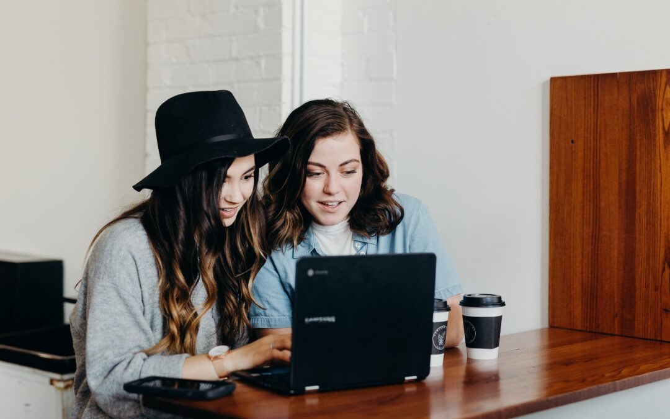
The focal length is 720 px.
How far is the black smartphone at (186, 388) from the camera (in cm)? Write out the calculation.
Edge pixels: (123, 386), (233, 391)
Actual size across the line of sight ≈ 18.7 cm
Size in the image = sqrt((233 - 123)^2 + (391 - 386)^2) = 110 px
Distance = focal length * actual size / size in the image = 720 * 18.7 / 110 = 122.4 cm
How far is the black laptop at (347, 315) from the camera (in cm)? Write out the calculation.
Edge pixels: (234, 374), (428, 374)
Actual size across the line of sight ≈ 34.0 cm
Size in the image = 428 - 234 = 194 px
Distance = focal length * actual size / size in the image = 720 * 34.0 / 194 = 126.2 cm
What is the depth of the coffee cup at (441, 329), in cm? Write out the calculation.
Edge pixels: (442, 299), (437, 367)
Actual size across the line of sight ≈ 14.1 cm
Size in the image = sqrt((442 - 437)^2 + (367 - 299)^2) = 68 px
Distance = focal length * actual size / size in the image = 720 * 14.1 / 68 = 149.3 cm
